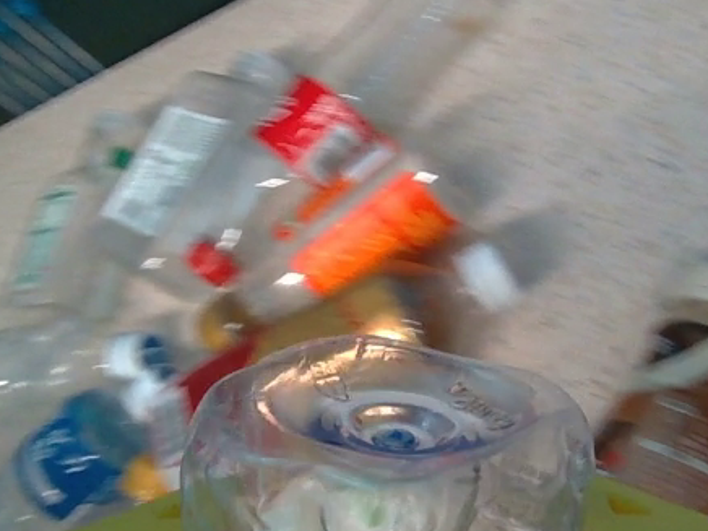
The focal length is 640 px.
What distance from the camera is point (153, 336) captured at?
1.260 feet

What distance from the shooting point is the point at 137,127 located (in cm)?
49.1

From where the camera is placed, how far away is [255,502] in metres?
0.06

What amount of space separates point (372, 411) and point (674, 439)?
6.49 inches

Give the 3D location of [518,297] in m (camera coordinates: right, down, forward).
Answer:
(0.080, 0.016, 0.303)

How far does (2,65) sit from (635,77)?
1.836 ft

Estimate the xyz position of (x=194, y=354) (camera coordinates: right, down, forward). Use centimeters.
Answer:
(-9.8, 5.5, 39.8)

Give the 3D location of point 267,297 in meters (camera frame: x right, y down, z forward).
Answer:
(-0.044, 0.017, 0.329)

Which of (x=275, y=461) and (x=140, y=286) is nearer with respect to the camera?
(x=275, y=461)

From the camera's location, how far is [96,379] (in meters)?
0.39

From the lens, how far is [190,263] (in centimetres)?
37.1

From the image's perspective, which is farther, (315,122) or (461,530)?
(315,122)

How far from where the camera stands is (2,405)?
40.2 centimetres

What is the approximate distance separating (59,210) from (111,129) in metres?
0.08

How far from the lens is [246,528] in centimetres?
6.2

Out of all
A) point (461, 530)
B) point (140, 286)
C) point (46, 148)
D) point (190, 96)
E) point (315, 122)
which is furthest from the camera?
point (46, 148)

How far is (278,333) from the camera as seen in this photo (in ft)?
0.94

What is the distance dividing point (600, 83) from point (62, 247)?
0.34 meters

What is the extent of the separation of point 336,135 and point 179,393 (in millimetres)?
155

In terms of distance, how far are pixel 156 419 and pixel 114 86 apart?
392mm

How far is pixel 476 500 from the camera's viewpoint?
0.06m

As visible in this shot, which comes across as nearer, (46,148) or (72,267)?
(72,267)

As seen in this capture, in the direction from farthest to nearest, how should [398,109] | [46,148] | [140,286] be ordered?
[46,148] → [140,286] → [398,109]
